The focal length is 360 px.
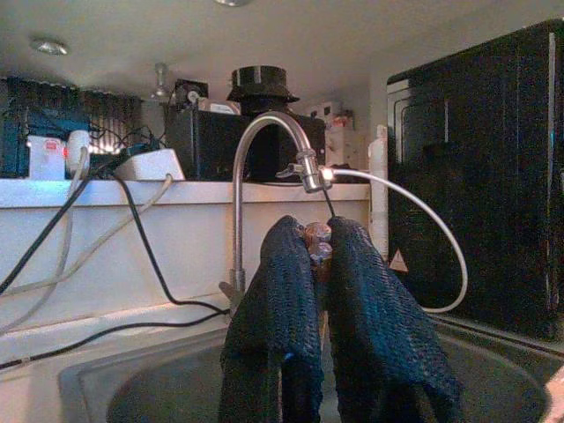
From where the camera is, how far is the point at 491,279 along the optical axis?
563mm

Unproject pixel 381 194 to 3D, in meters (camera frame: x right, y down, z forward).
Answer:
(0.200, -0.039, 0.743)

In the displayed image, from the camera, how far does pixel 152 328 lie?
0.558m

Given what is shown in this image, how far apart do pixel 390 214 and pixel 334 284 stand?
67.9 centimetres

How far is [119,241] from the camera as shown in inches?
20.87

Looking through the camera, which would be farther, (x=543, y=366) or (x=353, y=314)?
(x=543, y=366)

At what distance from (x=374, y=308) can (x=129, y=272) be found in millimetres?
549

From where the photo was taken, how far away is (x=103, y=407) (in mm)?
376

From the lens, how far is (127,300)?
550mm

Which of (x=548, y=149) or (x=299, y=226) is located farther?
(x=548, y=149)

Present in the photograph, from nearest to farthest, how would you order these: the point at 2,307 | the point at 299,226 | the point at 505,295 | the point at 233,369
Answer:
the point at 233,369 → the point at 299,226 → the point at 2,307 → the point at 505,295

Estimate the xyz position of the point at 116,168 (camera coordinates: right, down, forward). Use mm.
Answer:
(-255, -68, 540)

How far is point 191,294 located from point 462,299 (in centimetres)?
45.8

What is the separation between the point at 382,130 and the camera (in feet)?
2.390

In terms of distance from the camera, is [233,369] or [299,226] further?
[299,226]

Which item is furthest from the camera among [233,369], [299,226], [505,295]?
[505,295]

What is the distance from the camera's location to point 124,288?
1.786 feet

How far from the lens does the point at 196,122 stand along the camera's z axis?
69.4 cm

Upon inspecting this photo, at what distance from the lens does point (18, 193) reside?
17.59 inches

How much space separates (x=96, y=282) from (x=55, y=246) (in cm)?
7.8

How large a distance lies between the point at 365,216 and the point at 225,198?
14.90 inches

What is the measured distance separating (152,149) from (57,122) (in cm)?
14.2

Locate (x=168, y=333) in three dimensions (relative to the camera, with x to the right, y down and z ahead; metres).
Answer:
(-0.182, 0.188, 0.558)
